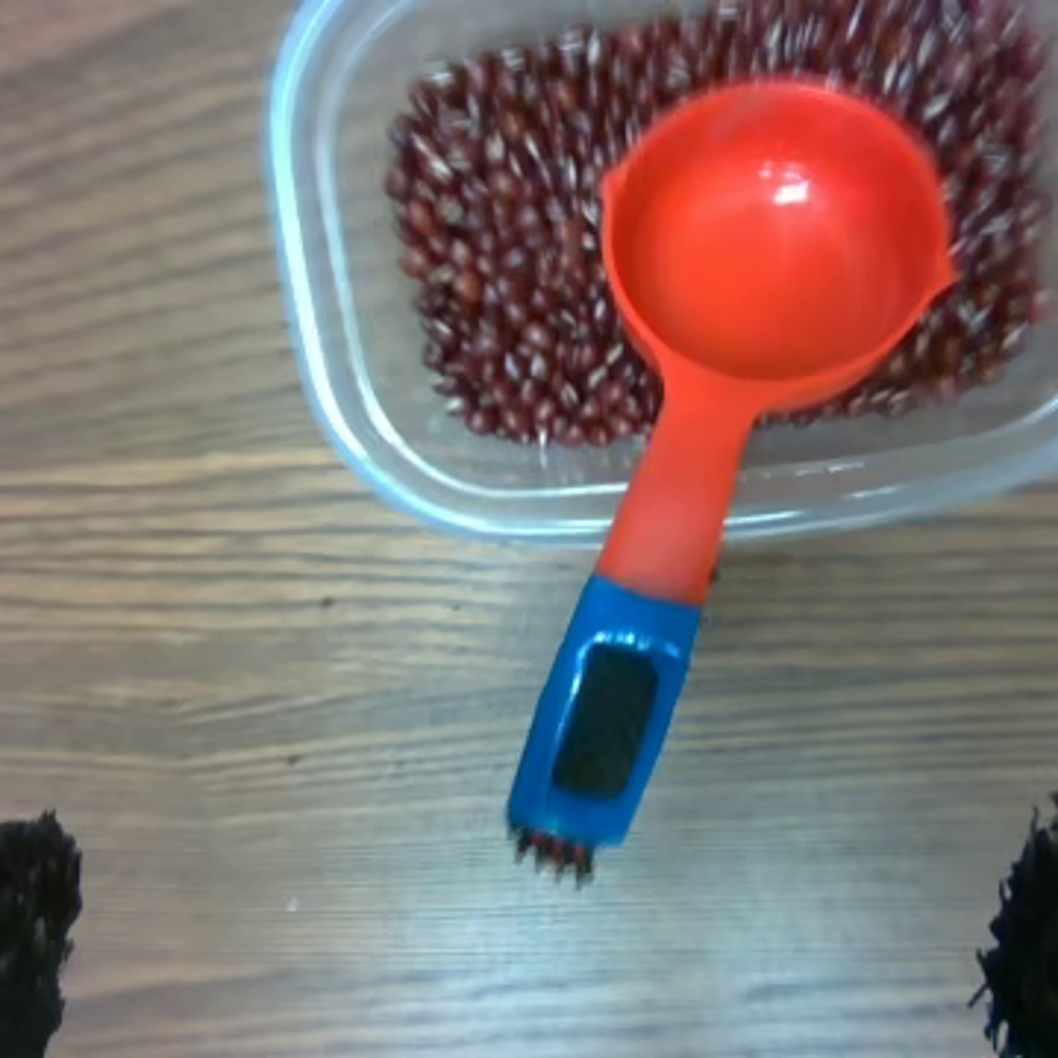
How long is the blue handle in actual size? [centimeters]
4.5 centimeters
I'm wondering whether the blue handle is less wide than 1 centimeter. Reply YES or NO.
NO
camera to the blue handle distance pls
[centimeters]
17.0 centimeters
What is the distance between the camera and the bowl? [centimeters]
17.9 centimeters
